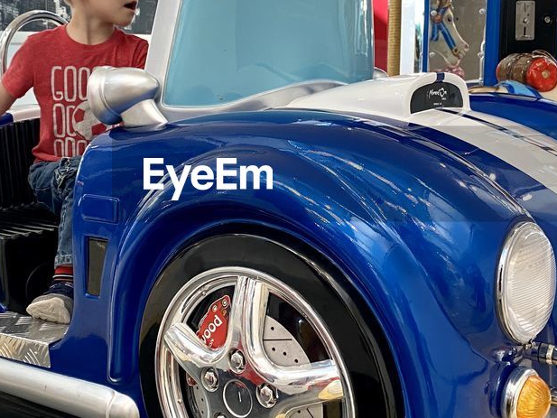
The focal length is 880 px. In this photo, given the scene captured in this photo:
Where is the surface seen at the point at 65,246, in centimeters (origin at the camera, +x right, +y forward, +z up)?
(-49, 202, -9)

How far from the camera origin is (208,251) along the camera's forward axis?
151cm

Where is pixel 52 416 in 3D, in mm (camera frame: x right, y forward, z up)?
(-499, 1975, -458)

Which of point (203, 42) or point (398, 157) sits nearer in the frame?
point (398, 157)

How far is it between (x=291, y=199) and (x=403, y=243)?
0.62 ft

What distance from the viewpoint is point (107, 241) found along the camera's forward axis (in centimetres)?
173

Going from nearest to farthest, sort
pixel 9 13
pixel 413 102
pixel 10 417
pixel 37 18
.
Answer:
pixel 413 102
pixel 10 417
pixel 37 18
pixel 9 13

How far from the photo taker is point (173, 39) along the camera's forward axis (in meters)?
1.76

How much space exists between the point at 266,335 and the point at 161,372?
242 mm

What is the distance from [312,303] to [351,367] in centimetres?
11

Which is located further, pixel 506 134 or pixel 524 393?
pixel 506 134

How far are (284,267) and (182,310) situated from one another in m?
0.24

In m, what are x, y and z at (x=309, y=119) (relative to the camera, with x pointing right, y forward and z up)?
(0.06, 1.61, 0.16)

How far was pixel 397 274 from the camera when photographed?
4.28ft

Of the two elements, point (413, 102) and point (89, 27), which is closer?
point (413, 102)

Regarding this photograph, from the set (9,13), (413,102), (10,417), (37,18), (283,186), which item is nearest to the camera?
(283,186)

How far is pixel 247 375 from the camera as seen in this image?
149 centimetres

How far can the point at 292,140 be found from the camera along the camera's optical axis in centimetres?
150

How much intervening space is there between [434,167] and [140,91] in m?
0.59

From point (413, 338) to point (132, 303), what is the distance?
0.60 m

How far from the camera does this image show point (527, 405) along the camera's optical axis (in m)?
1.40

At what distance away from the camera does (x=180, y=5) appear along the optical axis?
1748 millimetres

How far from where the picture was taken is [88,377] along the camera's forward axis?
176 centimetres
